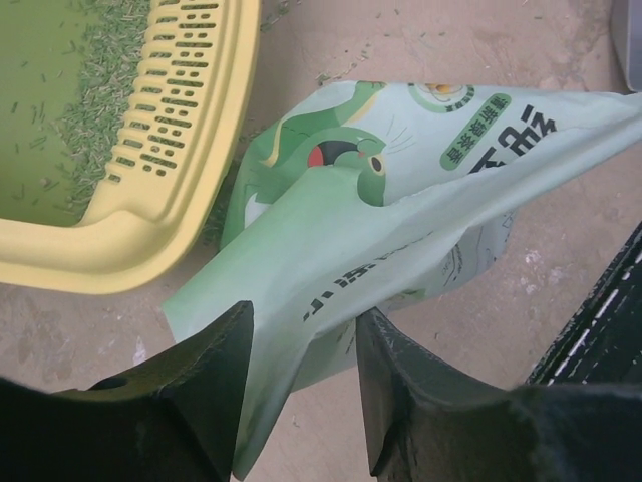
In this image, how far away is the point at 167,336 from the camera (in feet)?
1.03

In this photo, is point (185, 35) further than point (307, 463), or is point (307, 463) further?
point (307, 463)

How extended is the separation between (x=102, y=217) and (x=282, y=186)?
10.7 centimetres

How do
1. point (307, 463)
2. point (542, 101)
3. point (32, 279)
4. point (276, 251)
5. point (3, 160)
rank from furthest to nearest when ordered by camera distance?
1. point (3, 160)
2. point (307, 463)
3. point (32, 279)
4. point (542, 101)
5. point (276, 251)

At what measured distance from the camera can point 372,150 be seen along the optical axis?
0.707ft

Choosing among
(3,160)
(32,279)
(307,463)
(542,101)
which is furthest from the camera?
(3,160)

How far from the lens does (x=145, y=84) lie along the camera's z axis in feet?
0.81

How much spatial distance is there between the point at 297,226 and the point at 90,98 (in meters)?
0.27

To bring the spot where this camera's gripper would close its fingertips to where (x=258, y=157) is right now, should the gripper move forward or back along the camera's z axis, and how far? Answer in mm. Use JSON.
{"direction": "forward", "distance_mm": 92}

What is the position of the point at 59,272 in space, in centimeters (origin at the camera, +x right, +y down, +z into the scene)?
(-16.0, 1.7, 23.1)

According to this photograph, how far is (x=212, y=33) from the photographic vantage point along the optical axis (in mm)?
240

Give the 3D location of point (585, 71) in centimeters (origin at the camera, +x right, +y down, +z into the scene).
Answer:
(22.2, -14.7, 33.0)

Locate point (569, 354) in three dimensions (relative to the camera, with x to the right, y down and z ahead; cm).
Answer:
(19.1, 8.7, 30.3)

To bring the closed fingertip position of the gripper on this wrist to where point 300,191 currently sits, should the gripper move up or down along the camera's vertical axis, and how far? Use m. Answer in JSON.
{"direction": "up", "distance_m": 0.050}

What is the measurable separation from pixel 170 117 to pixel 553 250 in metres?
0.30

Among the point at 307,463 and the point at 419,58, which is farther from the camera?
the point at 419,58

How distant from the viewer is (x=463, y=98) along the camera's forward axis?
8.34 inches

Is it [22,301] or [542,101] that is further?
[22,301]

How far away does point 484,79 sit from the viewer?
0.33 meters

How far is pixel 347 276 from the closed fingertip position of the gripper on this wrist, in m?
0.02

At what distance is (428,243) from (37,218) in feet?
1.09

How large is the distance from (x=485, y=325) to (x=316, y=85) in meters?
0.24

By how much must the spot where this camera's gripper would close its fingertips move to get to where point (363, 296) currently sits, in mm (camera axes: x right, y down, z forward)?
(22, -6, -5)

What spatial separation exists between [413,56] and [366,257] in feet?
0.83

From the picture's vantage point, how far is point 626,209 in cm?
31.7

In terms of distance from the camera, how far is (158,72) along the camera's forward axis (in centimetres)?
24.8

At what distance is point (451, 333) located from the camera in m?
0.31
